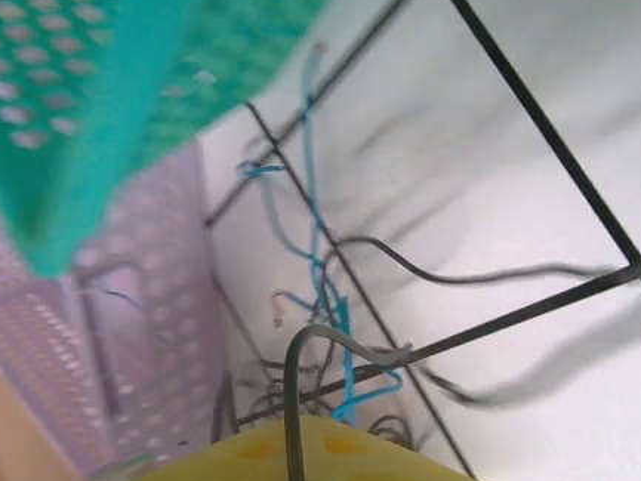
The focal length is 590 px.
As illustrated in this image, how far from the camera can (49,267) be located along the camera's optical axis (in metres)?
0.171

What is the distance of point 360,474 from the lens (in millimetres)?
72

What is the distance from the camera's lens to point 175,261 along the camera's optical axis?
0.287 metres

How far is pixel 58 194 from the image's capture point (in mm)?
142

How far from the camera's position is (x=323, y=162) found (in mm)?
224

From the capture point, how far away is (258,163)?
0.253m

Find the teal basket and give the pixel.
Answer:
(77, 36)

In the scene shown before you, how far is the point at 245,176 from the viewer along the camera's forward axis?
26.3cm

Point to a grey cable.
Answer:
(293, 391)

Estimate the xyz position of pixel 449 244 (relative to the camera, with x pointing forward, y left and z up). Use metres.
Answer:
(0.195, -0.042, -0.001)

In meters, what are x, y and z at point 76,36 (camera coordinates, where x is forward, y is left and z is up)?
(0.214, 0.092, 0.077)

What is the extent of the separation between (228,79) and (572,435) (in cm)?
15.2

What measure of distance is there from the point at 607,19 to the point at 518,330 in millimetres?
93

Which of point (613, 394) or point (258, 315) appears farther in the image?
point (258, 315)

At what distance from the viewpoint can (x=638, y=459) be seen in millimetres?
173

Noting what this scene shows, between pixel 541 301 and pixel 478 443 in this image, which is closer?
pixel 541 301

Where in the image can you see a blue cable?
[316,268]

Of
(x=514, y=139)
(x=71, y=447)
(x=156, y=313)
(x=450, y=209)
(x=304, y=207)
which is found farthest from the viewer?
(x=71, y=447)

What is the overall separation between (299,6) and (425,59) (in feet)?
0.134

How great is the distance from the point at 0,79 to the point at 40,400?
0.963 feet
